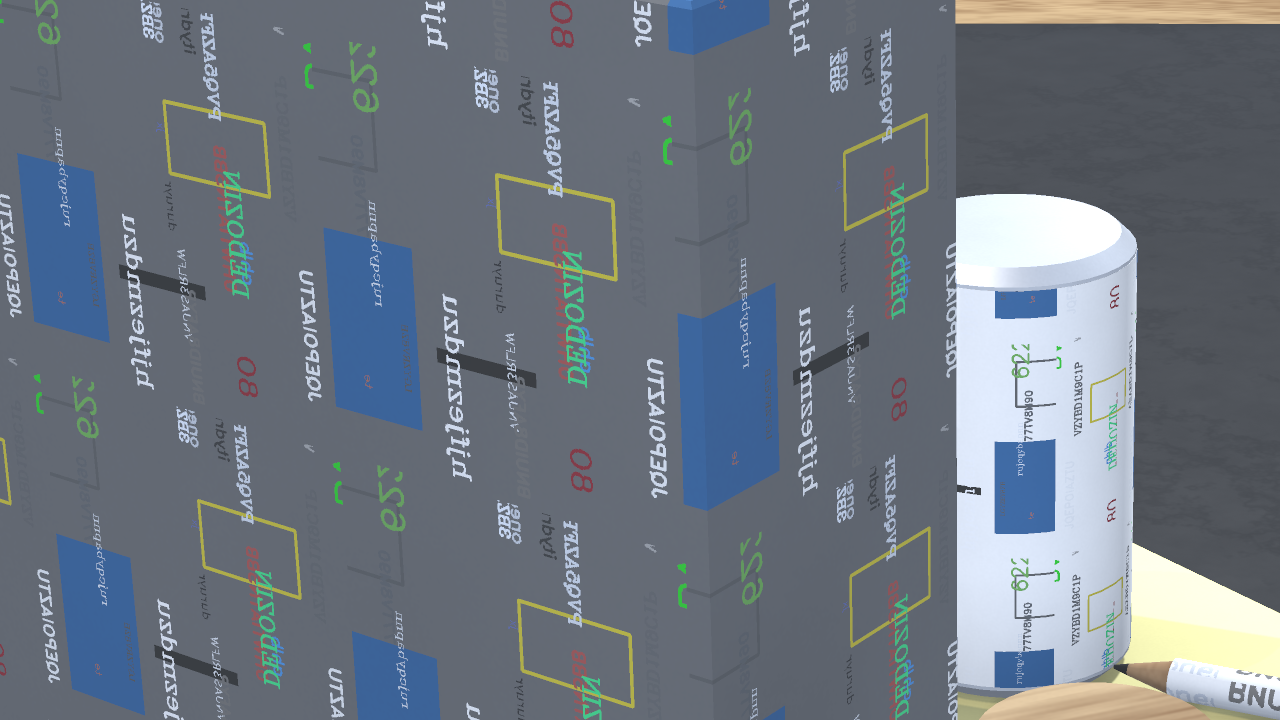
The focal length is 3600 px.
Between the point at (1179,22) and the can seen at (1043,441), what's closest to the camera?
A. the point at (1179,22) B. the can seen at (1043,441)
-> B
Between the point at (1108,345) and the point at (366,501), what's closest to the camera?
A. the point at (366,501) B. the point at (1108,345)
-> A
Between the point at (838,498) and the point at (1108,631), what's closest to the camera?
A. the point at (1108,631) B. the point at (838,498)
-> B
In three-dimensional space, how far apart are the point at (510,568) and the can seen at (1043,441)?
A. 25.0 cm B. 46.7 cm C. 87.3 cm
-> B
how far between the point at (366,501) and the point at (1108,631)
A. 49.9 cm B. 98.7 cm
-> A
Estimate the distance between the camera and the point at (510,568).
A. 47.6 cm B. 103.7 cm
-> A
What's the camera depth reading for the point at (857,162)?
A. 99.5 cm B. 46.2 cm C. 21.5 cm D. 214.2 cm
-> B
